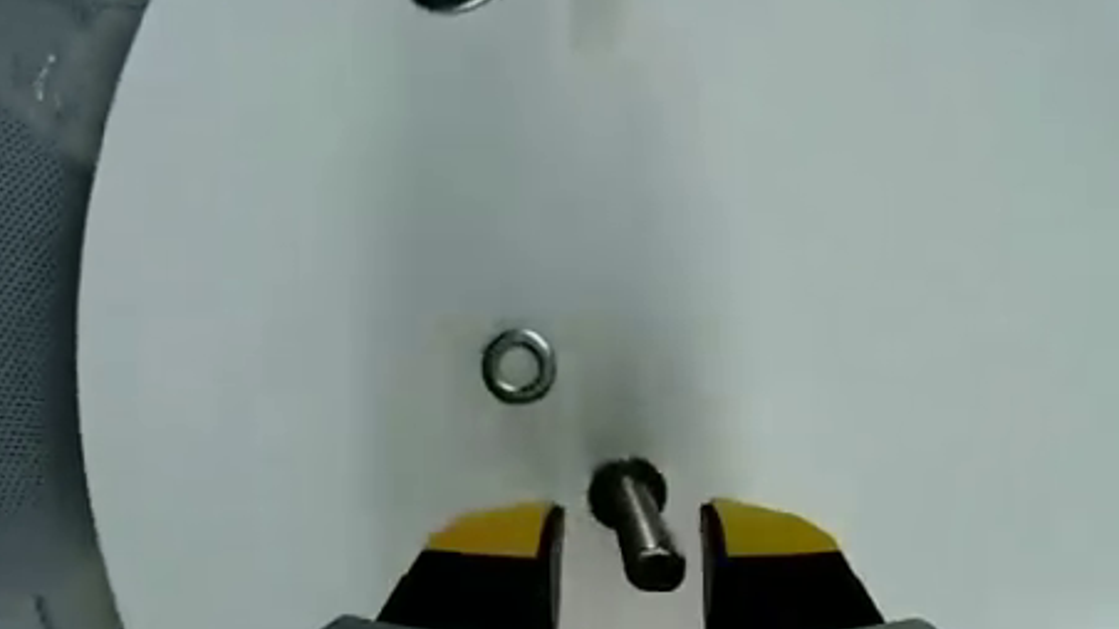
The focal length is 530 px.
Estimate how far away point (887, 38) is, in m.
0.16
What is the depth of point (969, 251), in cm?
14.8
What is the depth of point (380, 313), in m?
0.13
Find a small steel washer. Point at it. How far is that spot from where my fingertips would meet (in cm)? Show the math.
Where the fingertips would meet: pixel (657, 487), depth: about 12.8 cm
Small steel washer: pixel (521, 338), depth: about 13.5 cm
Ahead = object depth - fingertip depth = 13.5 - 12.8 = 0.7 cm
Right of the fingertips: about -3.5 cm
Down from the fingertips: about -3.9 cm
Total distance = sqrt(ahead^2 + right^2 + down^2) = sqrt(0.7^2 + (-3.5)^2 + (-3.9)^2) = 5.3 cm
